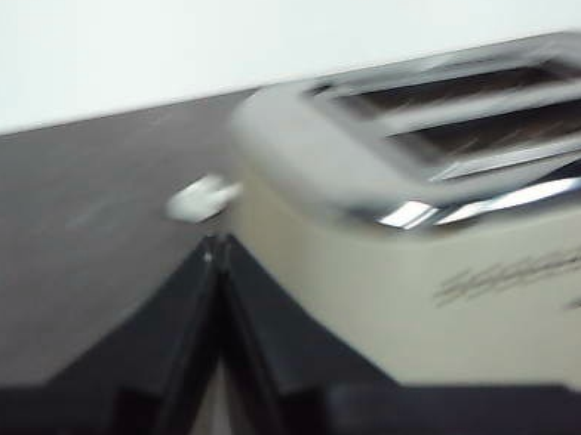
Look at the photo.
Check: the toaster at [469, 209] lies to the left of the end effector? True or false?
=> false
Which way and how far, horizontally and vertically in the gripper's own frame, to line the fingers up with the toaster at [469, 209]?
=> right: 9.4 cm, down: 4.8 cm
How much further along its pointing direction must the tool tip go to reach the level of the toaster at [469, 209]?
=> 11.1 cm
